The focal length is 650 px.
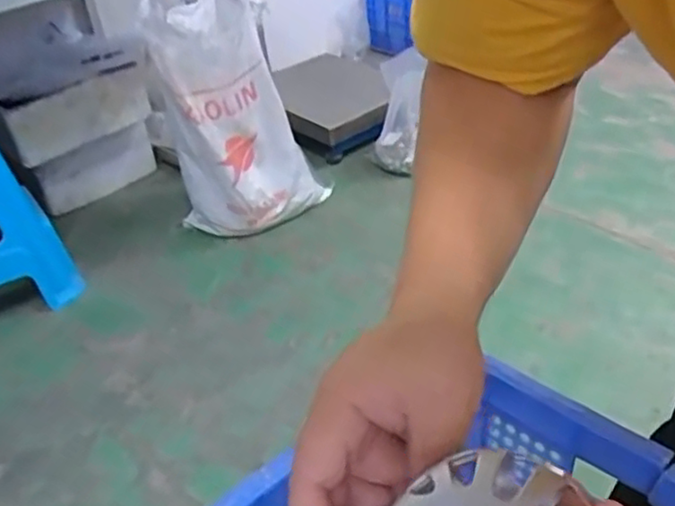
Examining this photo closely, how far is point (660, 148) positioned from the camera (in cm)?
171.3

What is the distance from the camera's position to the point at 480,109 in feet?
1.142

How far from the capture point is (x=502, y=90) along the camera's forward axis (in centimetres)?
34.9

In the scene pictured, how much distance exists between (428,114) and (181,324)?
44.89 inches

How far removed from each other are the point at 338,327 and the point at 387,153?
54.0cm

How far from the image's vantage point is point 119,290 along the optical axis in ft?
4.957

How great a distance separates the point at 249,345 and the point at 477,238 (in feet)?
3.461

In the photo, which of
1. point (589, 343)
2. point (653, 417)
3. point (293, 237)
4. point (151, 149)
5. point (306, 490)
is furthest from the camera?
point (151, 149)

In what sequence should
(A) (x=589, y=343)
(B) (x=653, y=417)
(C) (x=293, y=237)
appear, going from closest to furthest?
(B) (x=653, y=417), (A) (x=589, y=343), (C) (x=293, y=237)

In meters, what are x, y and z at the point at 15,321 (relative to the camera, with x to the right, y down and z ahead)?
(-0.725, 0.154, 1.490)

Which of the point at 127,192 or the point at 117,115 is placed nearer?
the point at 117,115

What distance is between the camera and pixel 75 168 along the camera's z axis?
5.183 feet

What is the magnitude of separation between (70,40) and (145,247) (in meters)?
0.487

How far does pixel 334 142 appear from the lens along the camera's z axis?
69.28 inches

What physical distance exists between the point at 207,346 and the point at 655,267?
3.179 feet

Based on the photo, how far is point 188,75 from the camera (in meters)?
1.249

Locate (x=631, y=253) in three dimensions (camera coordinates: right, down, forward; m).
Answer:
(0.649, 0.000, 1.430)

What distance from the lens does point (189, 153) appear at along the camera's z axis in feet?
4.673

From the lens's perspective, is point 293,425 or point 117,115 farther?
point 117,115

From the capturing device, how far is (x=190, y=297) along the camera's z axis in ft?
4.835

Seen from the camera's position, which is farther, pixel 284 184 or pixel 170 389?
pixel 284 184

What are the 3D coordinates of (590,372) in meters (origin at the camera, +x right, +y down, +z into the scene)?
(0.471, 0.222, 1.207)

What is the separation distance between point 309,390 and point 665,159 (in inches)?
43.79
